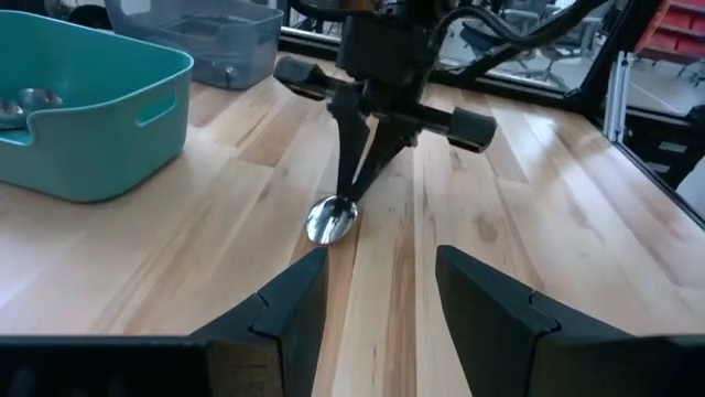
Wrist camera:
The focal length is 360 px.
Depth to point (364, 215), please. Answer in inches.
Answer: About 11.8 inches from the camera.
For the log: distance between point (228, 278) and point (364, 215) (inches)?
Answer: 4.7 inches
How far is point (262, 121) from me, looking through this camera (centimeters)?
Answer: Roughly 40.5 centimeters from the viewpoint.
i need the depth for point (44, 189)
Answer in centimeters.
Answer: It's roughly 24.4 centimeters from the lens.
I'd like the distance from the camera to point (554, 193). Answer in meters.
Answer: That's 0.386 meters.
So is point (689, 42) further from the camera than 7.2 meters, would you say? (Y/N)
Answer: N
